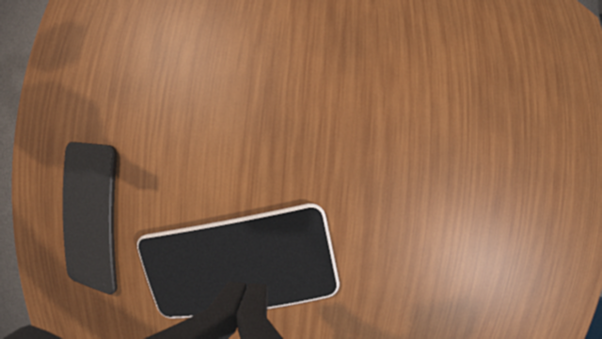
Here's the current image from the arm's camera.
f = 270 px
Relative to the jaws, the side-to-side position of the phone at pixel column 89, row 215 is 6.5 in left.
Relative to the jaws, the side-to-side position of the phone at pixel column 241, row 255 is 0.8 in left.
Relative to the end effector, the spot at column 340, row 322 falls on the right.
